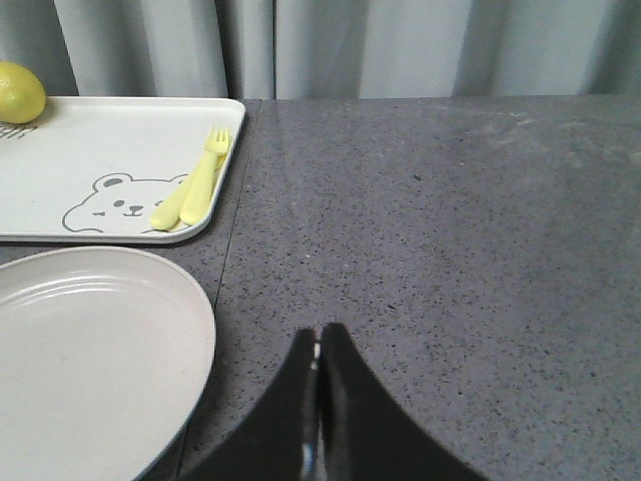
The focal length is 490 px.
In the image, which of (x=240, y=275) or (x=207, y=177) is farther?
(x=207, y=177)

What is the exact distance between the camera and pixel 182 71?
2.006 ft

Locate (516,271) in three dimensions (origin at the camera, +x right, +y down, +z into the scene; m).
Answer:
(0.150, 0.032, 0.374)

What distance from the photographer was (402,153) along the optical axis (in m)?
0.52

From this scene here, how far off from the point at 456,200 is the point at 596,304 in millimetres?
144

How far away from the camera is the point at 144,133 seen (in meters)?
0.55

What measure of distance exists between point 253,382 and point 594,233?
0.30m

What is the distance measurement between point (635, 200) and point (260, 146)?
361 millimetres

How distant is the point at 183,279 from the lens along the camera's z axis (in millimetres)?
331

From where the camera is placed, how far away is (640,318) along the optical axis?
0.34 metres

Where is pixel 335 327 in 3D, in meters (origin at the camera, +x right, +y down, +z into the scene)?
(0.004, 0.022, 0.111)

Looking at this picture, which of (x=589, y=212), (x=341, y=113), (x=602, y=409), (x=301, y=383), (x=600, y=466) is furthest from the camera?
(x=341, y=113)

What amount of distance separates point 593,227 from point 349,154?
0.767 feet

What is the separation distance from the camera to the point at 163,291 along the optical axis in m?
0.34

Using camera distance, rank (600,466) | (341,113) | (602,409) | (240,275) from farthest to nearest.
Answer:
1. (341,113)
2. (240,275)
3. (602,409)
4. (600,466)

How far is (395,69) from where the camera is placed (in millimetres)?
622

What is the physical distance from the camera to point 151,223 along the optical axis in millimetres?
407

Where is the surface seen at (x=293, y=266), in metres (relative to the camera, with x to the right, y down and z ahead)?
(-0.018, 0.029, 0.379)

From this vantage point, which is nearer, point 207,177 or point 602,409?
point 602,409

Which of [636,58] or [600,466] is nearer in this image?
[600,466]

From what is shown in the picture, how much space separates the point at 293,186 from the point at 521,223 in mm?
204

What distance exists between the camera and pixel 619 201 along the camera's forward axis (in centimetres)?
44.5

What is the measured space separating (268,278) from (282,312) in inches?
1.41
